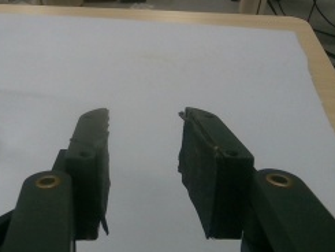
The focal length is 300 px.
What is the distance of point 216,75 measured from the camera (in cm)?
29.5

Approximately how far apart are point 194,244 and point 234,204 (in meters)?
0.104

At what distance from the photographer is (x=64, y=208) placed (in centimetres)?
5.9

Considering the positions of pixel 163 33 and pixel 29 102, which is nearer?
pixel 29 102

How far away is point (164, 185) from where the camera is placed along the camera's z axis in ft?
0.651

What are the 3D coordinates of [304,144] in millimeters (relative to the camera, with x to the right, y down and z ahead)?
(98, 13, 236)

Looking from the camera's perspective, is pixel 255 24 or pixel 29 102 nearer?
pixel 29 102

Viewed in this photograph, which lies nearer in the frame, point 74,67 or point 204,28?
point 74,67

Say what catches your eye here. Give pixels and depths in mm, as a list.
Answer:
- bare white desk [171,64]: 304 mm

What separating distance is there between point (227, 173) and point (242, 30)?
32.5 cm

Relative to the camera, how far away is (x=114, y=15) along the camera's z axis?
0.441 m

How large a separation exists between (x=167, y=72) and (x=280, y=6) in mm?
2153

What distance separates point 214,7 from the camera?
7.204 ft

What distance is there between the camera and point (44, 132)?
22.5 cm

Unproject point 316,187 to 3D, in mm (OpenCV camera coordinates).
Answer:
(93, 38, 208)

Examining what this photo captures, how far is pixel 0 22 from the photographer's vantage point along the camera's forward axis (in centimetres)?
37.0

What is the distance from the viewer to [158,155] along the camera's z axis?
0.712ft

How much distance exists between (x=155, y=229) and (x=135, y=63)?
0.181 m
